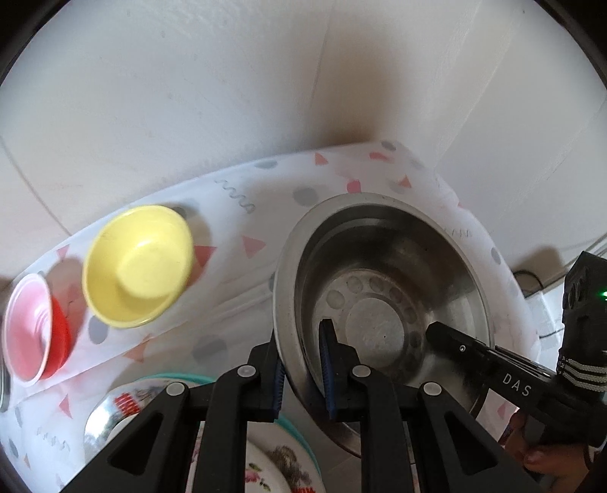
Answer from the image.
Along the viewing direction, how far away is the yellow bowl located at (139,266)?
Close to 0.193 m.
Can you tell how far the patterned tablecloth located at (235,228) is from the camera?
0.231 m from the camera.
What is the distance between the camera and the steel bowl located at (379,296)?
I'd say 0.165 m.
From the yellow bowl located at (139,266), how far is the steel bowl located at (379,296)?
About 0.224 m apart.
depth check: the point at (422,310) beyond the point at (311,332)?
yes
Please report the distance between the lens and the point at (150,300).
Roughly 0.181 m from the viewpoint.
